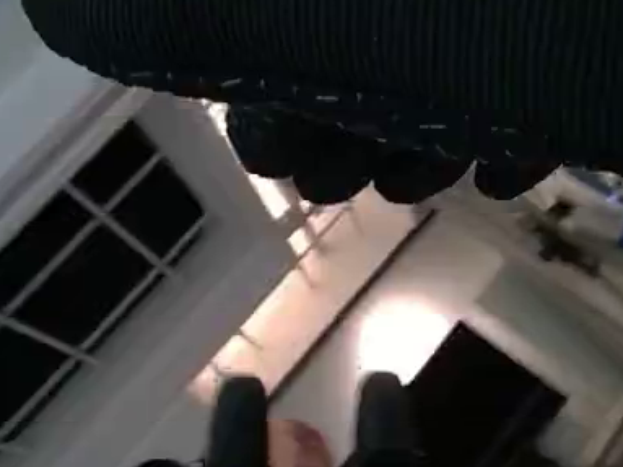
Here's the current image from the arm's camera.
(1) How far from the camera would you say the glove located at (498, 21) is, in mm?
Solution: Estimated at 60 millimeters.
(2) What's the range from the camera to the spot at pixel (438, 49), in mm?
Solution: Roughly 63 millimeters from the viewpoint.
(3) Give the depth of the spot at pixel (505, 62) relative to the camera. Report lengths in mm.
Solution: I'd say 60 millimeters.
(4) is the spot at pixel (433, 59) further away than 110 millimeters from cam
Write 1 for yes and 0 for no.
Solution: 0
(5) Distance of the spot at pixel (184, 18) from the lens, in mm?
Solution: The spot at pixel (184, 18) sits about 71 millimeters away.
